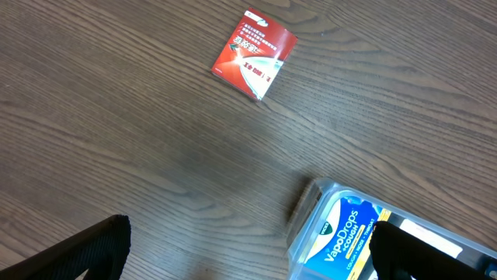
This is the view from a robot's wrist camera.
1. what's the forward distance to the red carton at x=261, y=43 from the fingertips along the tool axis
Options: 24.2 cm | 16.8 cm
24.2 cm
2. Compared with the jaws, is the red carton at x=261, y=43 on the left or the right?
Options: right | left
right
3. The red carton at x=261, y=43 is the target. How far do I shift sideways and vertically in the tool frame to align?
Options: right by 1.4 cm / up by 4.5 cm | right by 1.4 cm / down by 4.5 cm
right by 1.4 cm / up by 4.5 cm
